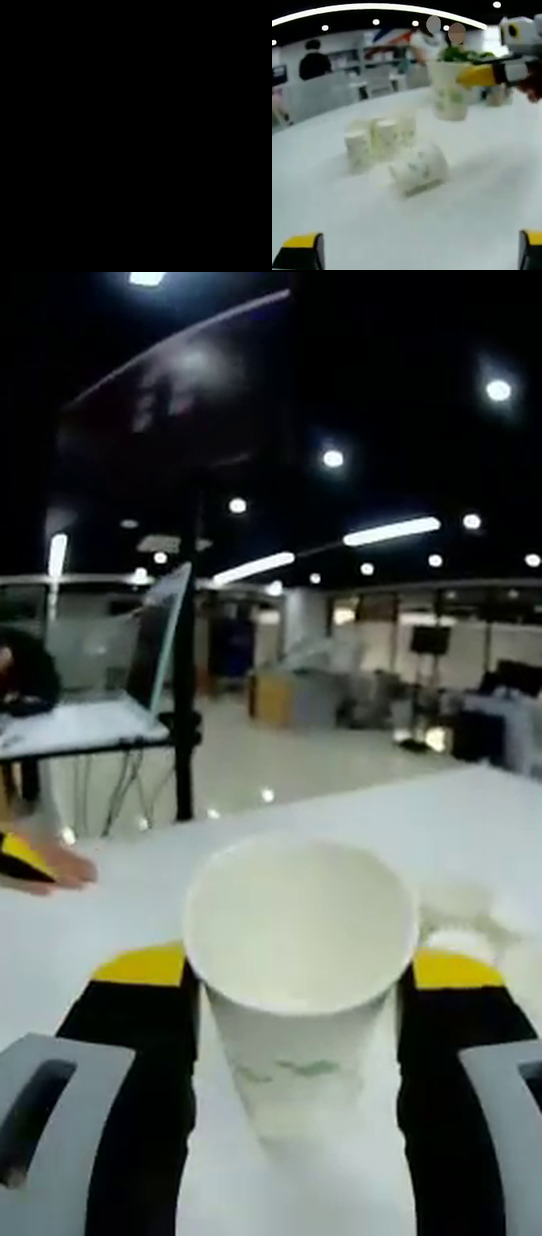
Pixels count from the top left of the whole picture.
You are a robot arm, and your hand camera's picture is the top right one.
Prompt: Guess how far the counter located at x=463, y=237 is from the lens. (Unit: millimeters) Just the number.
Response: 189

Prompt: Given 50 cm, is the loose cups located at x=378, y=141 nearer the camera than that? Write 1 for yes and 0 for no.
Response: 1

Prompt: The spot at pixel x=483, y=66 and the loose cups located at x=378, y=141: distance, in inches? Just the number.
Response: 10.4

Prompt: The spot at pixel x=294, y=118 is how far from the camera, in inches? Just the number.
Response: 37.5

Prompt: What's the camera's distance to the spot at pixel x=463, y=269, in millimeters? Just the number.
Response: 145

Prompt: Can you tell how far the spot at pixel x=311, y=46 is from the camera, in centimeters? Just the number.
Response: 200.2

